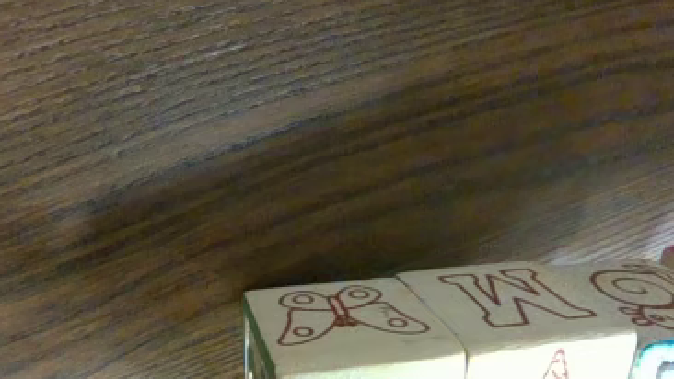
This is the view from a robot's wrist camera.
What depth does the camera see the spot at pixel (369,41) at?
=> 11.6 cm
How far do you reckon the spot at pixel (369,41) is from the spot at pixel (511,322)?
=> 5.6 cm
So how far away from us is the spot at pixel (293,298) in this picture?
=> 10.9 cm
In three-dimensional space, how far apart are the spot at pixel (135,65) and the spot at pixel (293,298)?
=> 4.9 cm
